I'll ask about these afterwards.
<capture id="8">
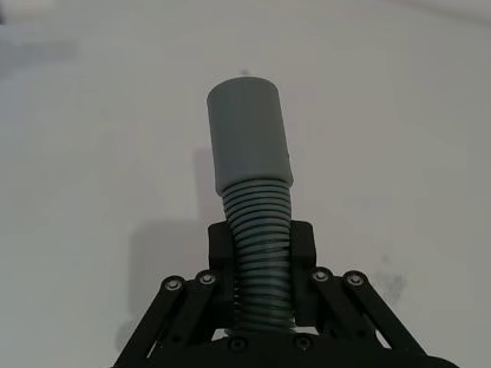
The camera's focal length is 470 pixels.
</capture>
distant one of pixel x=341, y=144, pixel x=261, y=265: Pixel x=341, y=144.
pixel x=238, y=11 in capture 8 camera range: 384mm.
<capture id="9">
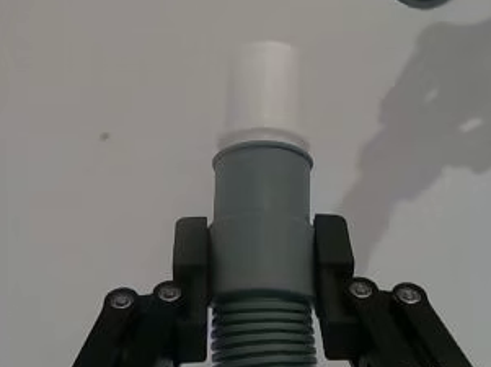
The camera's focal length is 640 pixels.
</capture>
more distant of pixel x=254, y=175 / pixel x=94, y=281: Pixel x=94, y=281.
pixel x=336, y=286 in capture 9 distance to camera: 150mm.
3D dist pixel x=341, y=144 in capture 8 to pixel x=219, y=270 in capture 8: 163mm.
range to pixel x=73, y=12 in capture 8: 366mm.
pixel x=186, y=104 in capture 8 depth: 317mm.
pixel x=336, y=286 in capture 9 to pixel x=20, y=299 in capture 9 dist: 249mm.
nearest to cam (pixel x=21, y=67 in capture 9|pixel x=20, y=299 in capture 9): Pixel x=20, y=299 in capture 9.
